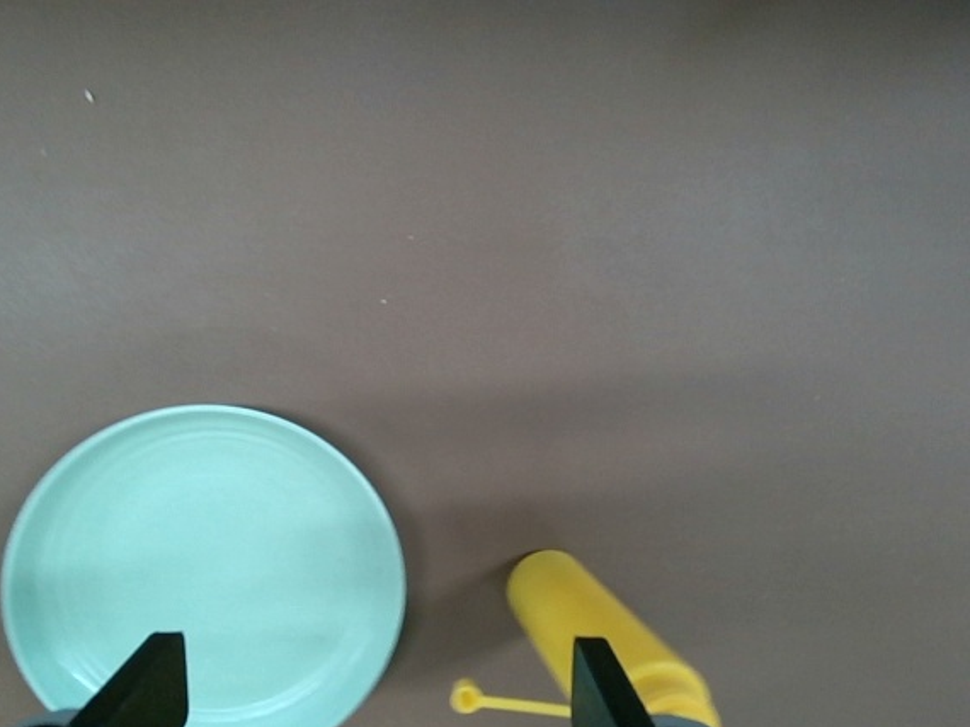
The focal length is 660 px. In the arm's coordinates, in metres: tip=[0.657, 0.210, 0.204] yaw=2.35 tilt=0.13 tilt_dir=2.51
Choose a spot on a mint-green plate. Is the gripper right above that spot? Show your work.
Mint-green plate: pixel (215, 523)
Where the gripper would land: (360, 493)
Gap right in the image ≈ -0.078 m
Gap up in the image ≈ -0.017 m
Image right, in the arm's axes = (cos(yaw), sin(yaw)) = (cos(2.35), sin(2.35)) = (-0.703, 0.711)
Image up, in the arm's axes = (-sin(yaw), cos(yaw)) = (-0.711, -0.703)
Move = gap right · image right + gap up · image up = -0.078 · (-0.703, 0.711) + (-0.017) · (-0.711, -0.703) = (0.067, -0.044) m
New position = tip + move = (0.657, 0.210) + (0.067, -0.044) = (0.724, 0.166) m
Length of the move = √(0.067² + (-0.044)²) = 0.080 m
Lined up (within 0.02 m)? 0.080 ≥ 0.02, so no
